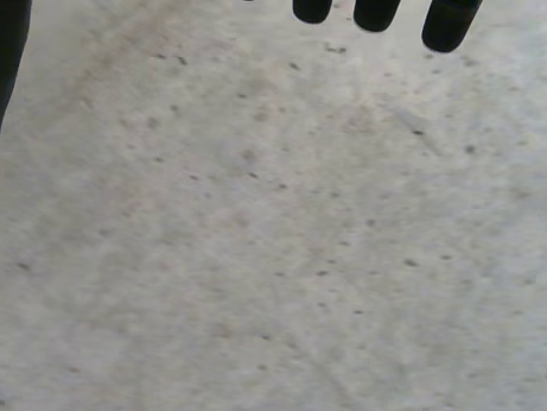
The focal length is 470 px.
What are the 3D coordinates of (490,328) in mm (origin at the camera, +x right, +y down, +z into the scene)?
(212, 120, 484)

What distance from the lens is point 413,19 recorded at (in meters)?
0.558

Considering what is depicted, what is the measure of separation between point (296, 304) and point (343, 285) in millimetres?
53

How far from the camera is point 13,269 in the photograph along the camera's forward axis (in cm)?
40.8

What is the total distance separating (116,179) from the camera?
0.448 metres

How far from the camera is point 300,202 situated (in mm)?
479

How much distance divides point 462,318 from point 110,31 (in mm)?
470

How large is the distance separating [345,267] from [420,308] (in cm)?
8.5

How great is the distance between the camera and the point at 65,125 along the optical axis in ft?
1.486

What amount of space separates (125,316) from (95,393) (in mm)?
69

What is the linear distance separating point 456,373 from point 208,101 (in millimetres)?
363

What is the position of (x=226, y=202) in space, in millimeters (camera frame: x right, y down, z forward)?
(-48, -3, 463)

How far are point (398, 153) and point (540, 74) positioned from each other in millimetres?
212

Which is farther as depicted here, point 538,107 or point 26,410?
point 538,107

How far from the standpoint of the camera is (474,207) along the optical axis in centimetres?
51.3

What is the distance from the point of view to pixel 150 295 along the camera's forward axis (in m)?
0.428

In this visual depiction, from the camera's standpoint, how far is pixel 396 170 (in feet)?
1.656

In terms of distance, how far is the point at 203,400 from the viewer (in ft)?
1.367

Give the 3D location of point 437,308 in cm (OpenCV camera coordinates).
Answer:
(16.1, 10.1, 48.5)
